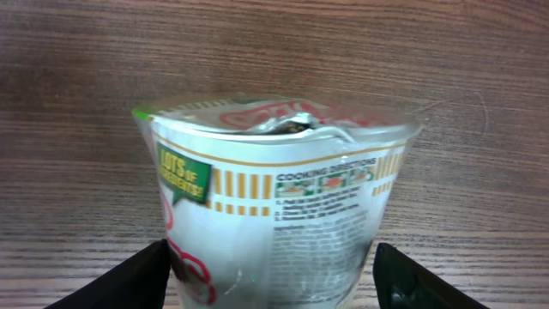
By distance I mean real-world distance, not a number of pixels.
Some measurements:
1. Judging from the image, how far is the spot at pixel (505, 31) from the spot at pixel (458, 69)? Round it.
3 centimetres.
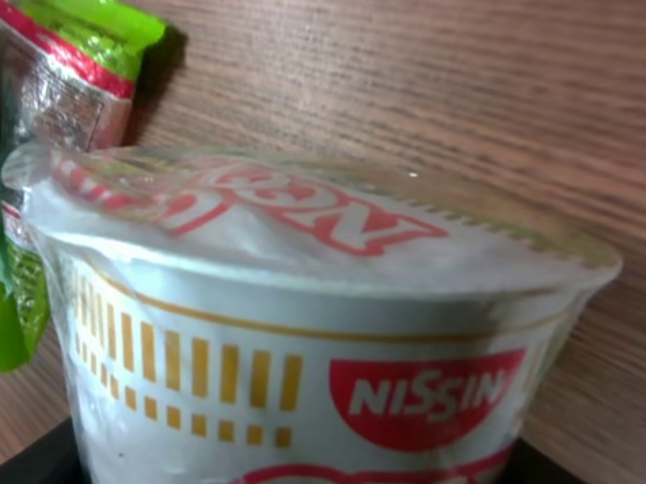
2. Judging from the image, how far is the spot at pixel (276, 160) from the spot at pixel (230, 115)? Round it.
3 centimetres.
